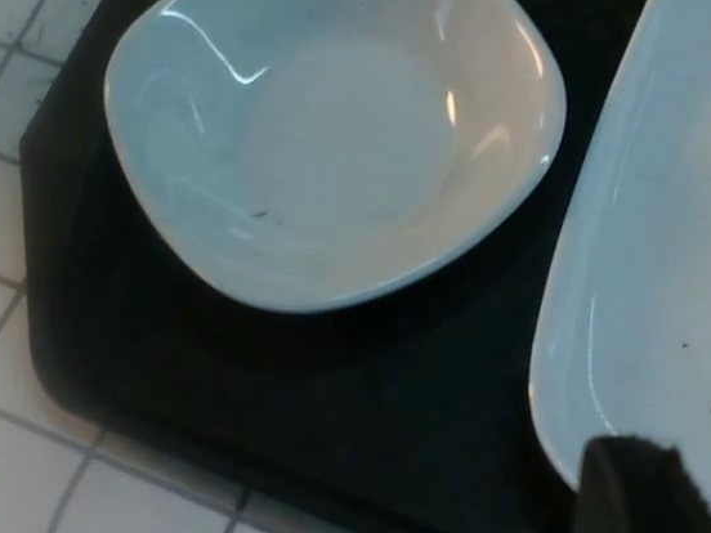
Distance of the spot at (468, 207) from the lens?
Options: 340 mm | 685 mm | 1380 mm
340 mm
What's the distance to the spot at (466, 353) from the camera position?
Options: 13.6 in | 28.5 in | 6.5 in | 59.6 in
13.6 in
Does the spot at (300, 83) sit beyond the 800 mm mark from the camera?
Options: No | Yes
No
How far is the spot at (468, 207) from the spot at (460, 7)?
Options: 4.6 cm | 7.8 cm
7.8 cm
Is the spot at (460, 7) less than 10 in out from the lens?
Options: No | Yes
No
